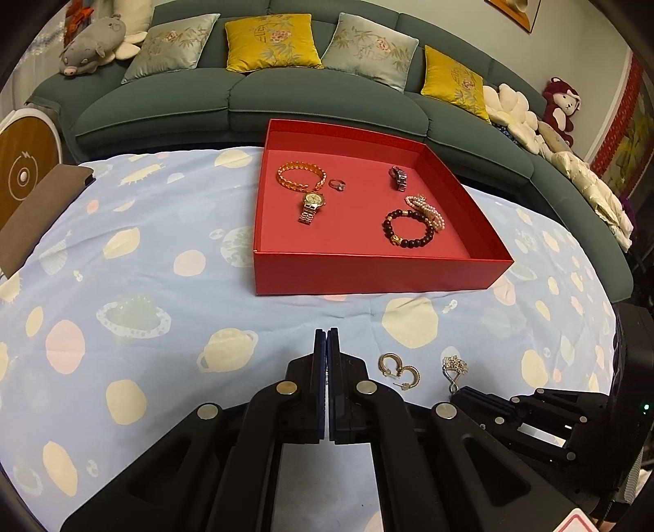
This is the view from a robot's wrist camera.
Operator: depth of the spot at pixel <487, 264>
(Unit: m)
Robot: 0.199
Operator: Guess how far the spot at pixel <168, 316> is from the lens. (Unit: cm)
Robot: 16.2
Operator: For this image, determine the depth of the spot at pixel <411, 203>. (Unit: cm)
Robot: 30.3
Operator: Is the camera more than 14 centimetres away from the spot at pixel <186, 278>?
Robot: yes
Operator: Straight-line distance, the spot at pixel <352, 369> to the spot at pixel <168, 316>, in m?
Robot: 0.147
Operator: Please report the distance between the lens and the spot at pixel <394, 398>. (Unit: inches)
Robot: 2.8
